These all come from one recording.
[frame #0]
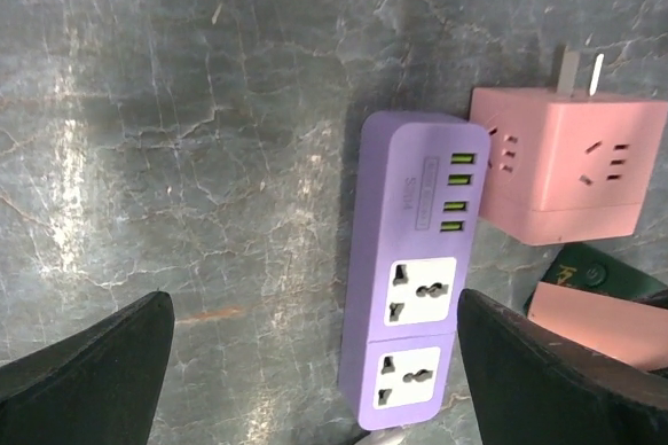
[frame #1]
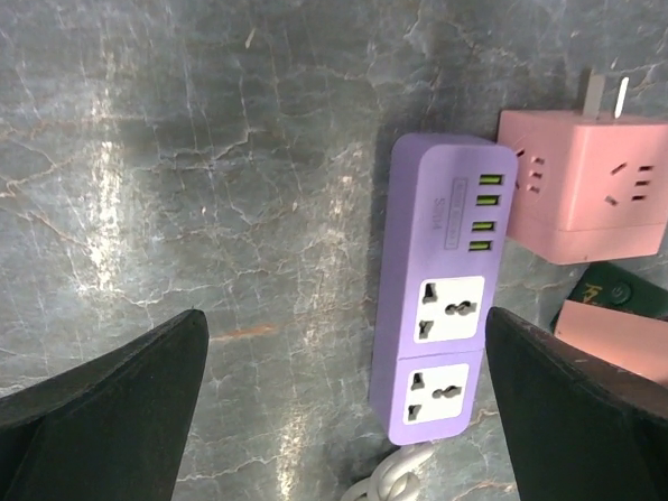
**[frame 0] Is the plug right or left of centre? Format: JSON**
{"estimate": "right"}

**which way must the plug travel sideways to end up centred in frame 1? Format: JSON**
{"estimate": "left"}

